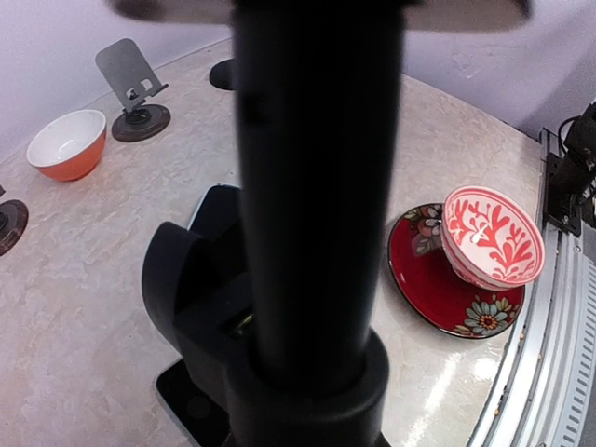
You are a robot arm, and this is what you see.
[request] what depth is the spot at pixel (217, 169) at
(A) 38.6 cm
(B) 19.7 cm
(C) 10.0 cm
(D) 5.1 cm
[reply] A
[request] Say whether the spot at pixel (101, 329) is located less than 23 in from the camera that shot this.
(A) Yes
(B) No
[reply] A
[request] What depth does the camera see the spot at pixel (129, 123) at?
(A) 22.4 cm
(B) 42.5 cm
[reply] B
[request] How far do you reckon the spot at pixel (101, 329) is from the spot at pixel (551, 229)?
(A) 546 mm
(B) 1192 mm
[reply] A
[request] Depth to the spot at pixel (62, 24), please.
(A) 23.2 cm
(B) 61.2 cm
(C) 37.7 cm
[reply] C
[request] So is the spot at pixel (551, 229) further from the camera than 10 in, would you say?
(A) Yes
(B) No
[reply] A
